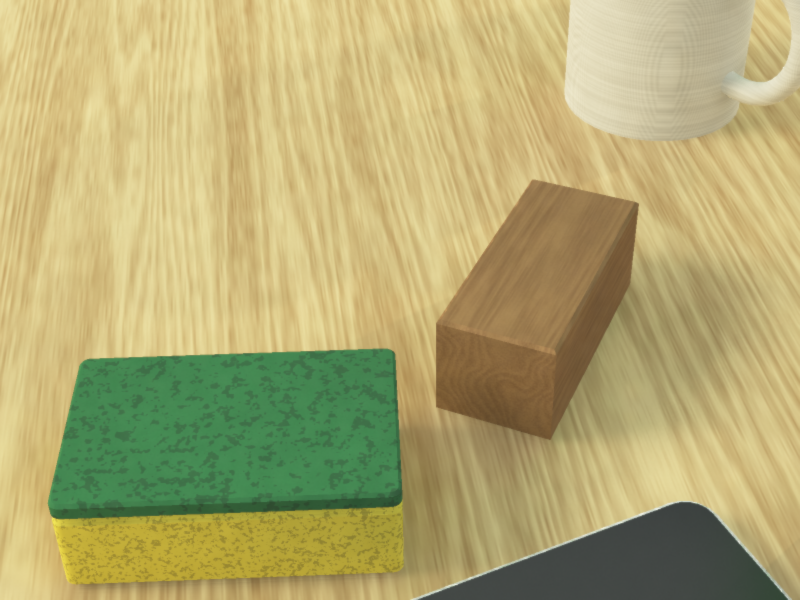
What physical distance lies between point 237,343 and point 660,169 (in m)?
0.20

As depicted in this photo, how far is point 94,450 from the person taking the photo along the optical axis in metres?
0.39

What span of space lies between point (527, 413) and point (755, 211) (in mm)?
163

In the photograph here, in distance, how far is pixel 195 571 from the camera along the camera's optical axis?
391 millimetres

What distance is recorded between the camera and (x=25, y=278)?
0.51 meters

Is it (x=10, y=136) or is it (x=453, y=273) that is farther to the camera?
(x=10, y=136)

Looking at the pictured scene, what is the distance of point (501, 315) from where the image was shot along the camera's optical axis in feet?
1.41

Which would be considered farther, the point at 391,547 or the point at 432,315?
the point at 432,315

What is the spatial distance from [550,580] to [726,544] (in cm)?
5.4

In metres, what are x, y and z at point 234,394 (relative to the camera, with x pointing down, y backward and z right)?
(0.029, -0.408, -0.050)

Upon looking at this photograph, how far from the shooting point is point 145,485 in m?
0.38

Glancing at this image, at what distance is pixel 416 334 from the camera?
48.4 centimetres

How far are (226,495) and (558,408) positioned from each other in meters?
0.12

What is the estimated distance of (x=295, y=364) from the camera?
1.374 feet

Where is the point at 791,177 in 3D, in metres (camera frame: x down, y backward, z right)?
(-0.051, -0.561, 0.162)

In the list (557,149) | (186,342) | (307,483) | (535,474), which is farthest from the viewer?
(557,149)

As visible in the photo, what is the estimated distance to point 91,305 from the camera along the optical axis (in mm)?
500

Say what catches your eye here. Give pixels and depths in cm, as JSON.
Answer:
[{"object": "sponge", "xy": [230, 467], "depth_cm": 38.4}]
